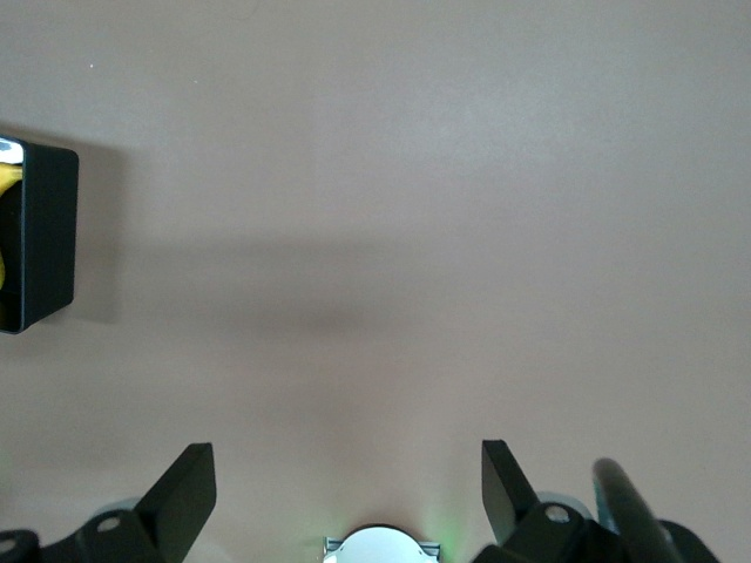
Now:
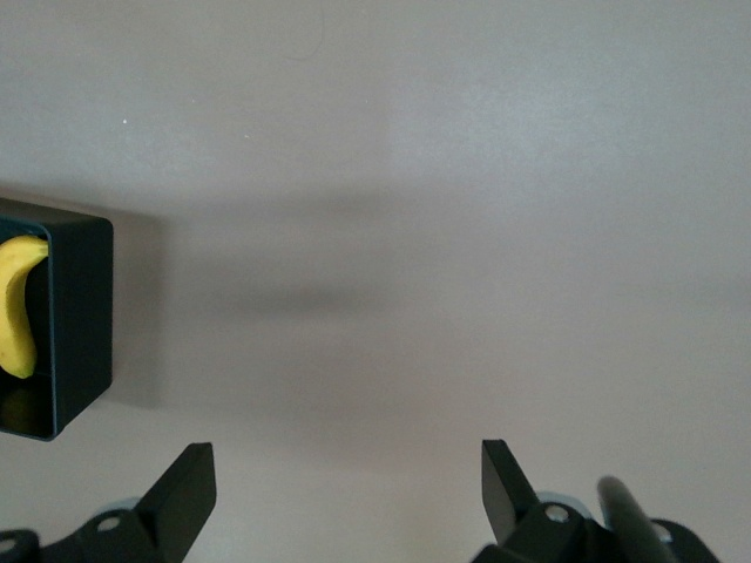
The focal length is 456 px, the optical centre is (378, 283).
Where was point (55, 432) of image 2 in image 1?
[21, 329]
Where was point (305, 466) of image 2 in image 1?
[243, 372]
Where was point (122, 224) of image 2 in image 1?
[86, 156]
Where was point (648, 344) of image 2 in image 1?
[521, 259]
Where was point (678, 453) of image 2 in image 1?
[549, 352]
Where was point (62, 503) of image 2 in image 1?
[22, 416]
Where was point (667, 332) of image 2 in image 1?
[535, 249]
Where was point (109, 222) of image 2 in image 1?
[76, 154]
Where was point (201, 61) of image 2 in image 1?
[157, 17]
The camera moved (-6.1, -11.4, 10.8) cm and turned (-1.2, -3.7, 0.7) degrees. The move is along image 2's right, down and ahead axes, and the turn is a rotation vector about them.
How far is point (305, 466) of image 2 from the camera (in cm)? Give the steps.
Match in image 1: (243, 372)
Lens distortion: small
Corrected for the turn = (243, 372) rotated by (1.2, 3.7, -0.7) degrees = (276, 362)
Shift in y = 362 - 466 = -104 px
Pixels from centre = 362 - 283 = 79 px
Depth = (focal length × move down - pixels from centre × move ahead) / shift = (456 × (-11.4) - 79 × 10.8) / (-104) = (-5198.4 - 853.2) / (-104) = -6051.6 / (-104) = 58.2 cm
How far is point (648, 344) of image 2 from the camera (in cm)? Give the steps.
Match in image 1: (521, 259)
Lens distortion: small
Corrected for the turn = (521, 259) rotated by (1.2, 3.7, -0.7) degrees = (554, 247)
Shift in y = 247 - 344 = -97 px
Pixels from centre = 247 - 283 = -36 px
Depth = (focal length × move down - pixels from centre × move ahead) / shift = (456 × (-11.4) - (-36) × 10.8) / (-97) = (-5198.4 - (-388.8)) / (-97) = -4809.6 / (-97) = 49.6 cm
